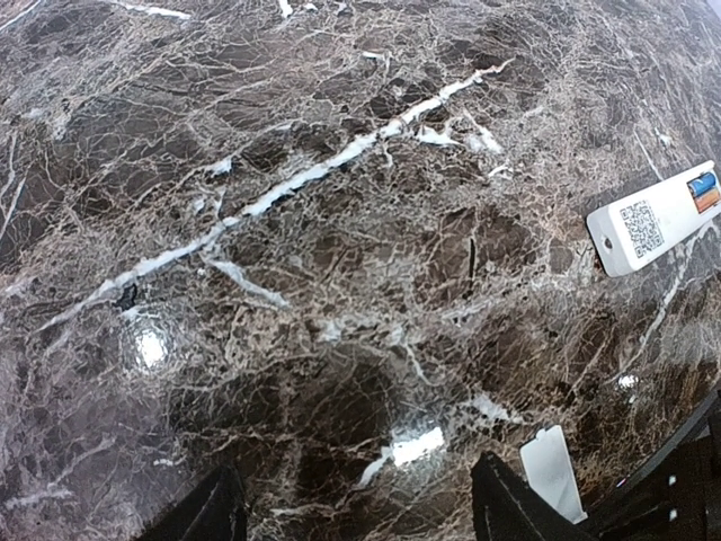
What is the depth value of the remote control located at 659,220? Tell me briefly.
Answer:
From the lens, the remote control located at 659,220 is about 15.8 cm away.
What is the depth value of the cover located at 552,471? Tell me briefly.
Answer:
From the lens, the cover located at 552,471 is about 14.6 cm away.
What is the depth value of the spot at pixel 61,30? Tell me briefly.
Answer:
From the lens, the spot at pixel 61,30 is about 15.7 cm away.
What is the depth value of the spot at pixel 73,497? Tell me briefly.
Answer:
From the lens, the spot at pixel 73,497 is about 11.6 cm away.
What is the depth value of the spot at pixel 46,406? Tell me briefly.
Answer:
From the lens, the spot at pixel 46,406 is about 12.2 cm away.
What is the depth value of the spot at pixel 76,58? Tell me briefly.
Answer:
From the lens, the spot at pixel 76,58 is about 15.5 cm away.
